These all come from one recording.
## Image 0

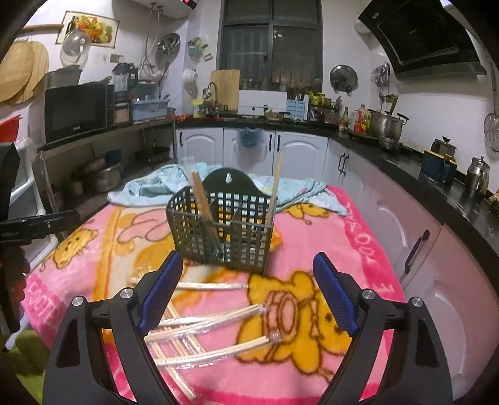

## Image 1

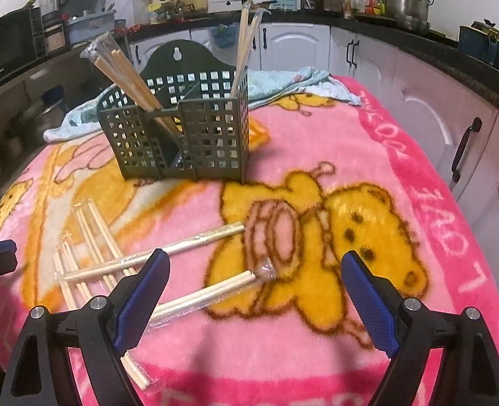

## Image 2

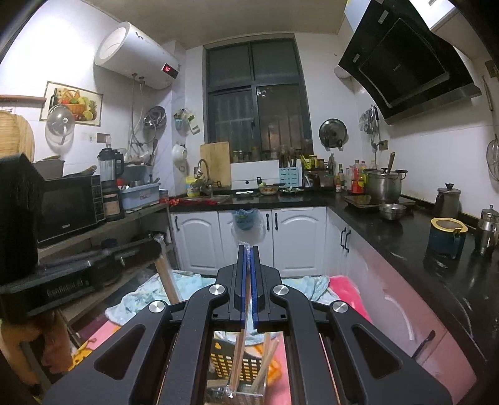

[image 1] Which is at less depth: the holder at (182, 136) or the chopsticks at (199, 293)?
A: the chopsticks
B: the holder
A
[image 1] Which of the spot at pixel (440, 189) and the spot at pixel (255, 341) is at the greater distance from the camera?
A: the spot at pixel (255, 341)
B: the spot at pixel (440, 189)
B
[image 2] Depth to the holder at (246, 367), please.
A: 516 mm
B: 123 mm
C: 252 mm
C
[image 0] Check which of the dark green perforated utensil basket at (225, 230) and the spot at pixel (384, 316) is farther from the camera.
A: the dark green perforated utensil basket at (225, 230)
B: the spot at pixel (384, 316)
A
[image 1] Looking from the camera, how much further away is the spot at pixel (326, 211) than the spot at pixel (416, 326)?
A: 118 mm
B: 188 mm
B
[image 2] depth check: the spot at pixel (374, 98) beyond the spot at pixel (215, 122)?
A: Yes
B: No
B
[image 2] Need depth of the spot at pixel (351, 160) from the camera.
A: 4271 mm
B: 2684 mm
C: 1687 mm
C
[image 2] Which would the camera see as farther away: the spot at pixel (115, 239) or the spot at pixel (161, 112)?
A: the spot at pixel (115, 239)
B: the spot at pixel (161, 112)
B
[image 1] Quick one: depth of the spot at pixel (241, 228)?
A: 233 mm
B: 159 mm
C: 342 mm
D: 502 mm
A
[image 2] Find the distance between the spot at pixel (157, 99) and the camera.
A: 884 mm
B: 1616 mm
B
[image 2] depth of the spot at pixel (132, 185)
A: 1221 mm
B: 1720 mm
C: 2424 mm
A
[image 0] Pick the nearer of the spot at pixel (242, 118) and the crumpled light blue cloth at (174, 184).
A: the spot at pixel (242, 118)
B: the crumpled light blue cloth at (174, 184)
B
